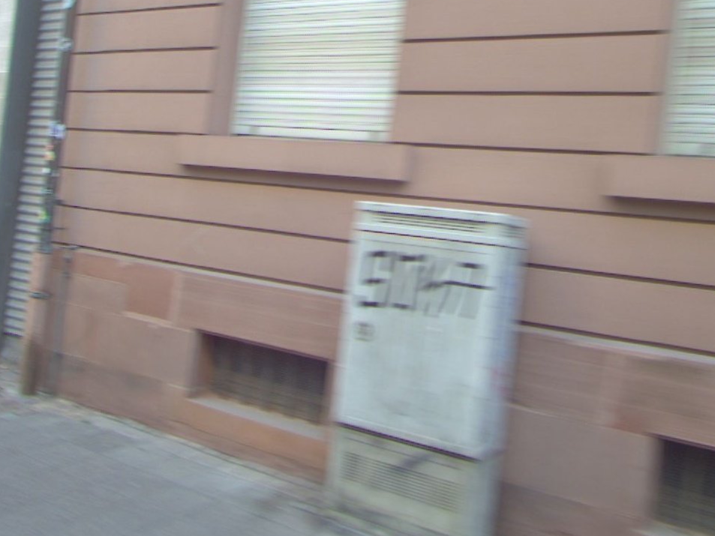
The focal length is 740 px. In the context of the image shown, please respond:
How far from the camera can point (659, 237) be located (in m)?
3.29

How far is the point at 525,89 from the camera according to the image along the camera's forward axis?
362 centimetres

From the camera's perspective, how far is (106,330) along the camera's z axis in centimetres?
503

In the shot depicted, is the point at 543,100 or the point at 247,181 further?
the point at 247,181

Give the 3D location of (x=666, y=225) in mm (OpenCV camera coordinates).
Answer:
(1372, -184, 3290)

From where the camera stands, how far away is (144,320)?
4.85 meters

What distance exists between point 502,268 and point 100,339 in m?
3.02

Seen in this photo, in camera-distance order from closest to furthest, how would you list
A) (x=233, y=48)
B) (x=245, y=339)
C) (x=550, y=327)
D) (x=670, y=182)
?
(x=670, y=182)
(x=550, y=327)
(x=245, y=339)
(x=233, y=48)

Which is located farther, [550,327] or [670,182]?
[550,327]

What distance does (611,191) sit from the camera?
3.37 metres

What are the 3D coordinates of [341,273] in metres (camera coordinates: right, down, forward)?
(-0.09, 0.03, 4.16)

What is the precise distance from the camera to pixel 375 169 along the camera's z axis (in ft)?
13.1

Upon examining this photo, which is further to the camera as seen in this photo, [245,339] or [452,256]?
[245,339]

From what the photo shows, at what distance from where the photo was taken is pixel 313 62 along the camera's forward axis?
4.56 metres

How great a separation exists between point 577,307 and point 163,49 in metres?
3.17

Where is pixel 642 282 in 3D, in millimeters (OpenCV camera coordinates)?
(1282, 64, 3334)

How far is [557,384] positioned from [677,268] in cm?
73

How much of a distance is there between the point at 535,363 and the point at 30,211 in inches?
172

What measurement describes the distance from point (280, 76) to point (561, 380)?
256 centimetres

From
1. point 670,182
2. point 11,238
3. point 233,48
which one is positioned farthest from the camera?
point 11,238

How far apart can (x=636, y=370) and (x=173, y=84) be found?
3.31m

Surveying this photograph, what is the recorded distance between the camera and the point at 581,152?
137 inches

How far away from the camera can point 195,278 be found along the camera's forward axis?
465 centimetres
